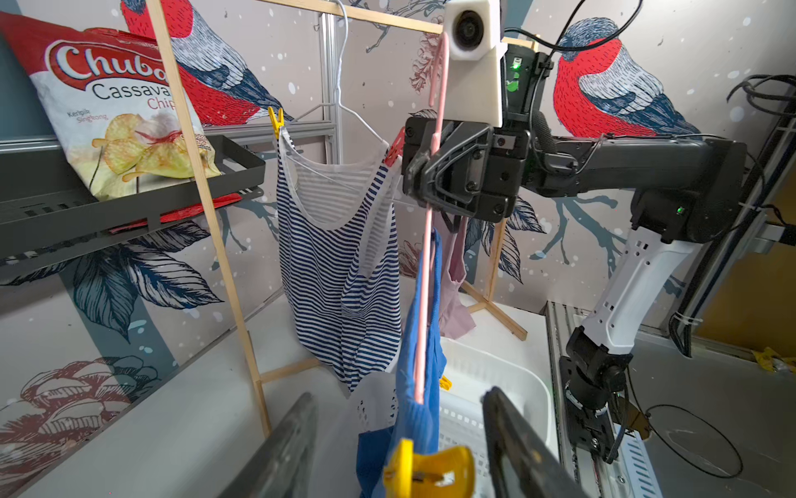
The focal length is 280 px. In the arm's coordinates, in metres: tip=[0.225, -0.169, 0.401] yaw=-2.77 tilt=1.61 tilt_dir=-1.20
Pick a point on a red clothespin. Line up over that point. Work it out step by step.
Red clothespin: at (394, 151)
Spot straight below the gripper: (395, 453)
Error right in the image ≈ -0.004 m
Error up in the image ≈ 0.329 m
Image right, in the arm's axes = (cos(yaw), sin(yaw)) = (cos(-2.77), sin(-2.77)) = (-0.932, -0.363)
Image up, in the arm's axes = (-sin(yaw), cos(yaw)) = (0.363, -0.932)
Move = error right × image right + error up × image up = -0.004 × (-0.932, -0.363) + 0.329 × (0.363, -0.932) = (0.123, -0.305) m
New position = tip + move = (0.225, -0.169) + (0.123, -0.305) = (0.348, -0.474) m
Distance to move = √(0.123² + (-0.305)²) = 0.329 m
Lined up before the move (within 0.02 m)? 0.329 ≥ 0.02, so no
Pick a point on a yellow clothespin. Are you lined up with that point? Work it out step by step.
Yellow clothespin: at (418, 476)
Spot straight below the gripper: (395, 453)
Error right in the image ≈ 0.007 m
Error up in the image ≈ -0.013 m
Image right, in the arm's axes = (cos(yaw), sin(yaw)) = (cos(-2.77), sin(-2.77)) = (-0.932, -0.363)
Image up, in the arm's axes = (-sin(yaw), cos(yaw)) = (0.363, -0.932)
Move = error right × image right + error up × image up = 0.007 × (-0.932, -0.363) + (-0.013) × (0.363, -0.932) = (-0.011, 0.010) m
New position = tip + move = (0.225, -0.169) + (-0.011, 0.010) = (0.214, -0.159) m
Distance to move = √((-0.011)² + 0.010²) = 0.015 m
Lined up (within 0.02 m)? 0.015 < 0.02, so yes
